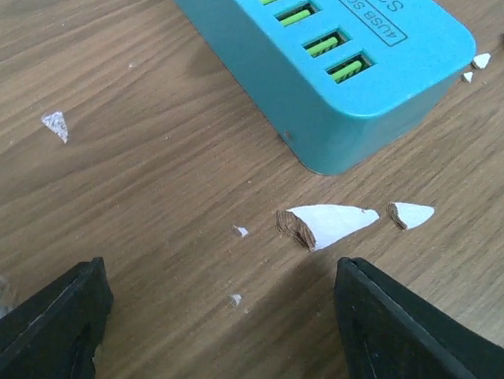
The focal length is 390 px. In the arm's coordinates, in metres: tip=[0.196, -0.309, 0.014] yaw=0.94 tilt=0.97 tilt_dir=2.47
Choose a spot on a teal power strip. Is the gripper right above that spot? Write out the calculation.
Teal power strip: at (299, 15)
Where the gripper would land: (220, 289)
Offset right in the picture ≈ 0.021 m
Offset up in the picture ≈ 0.068 m
Picture right, in the arm's axes = (cos(yaw), sin(yaw)) = (cos(0.94), sin(0.94)) = (0.590, 0.808)
Picture up, in the arm's axes = (-sin(yaw), cos(yaw)) = (-0.808, 0.590)
Move = offset right * picture right + offset up * picture up = 0.021 * (0.590, 0.808) + 0.068 * (-0.808, 0.590) = (-0.043, 0.057) m
Goal = tip + move = (0.196, -0.309) + (-0.043, 0.057) = (0.153, -0.252) m
Distance to move = sqrt((-0.043)^2 + 0.057^2) = 0.071 m
Lined up (within 0.02 m)? 0.071 >= 0.02, so no
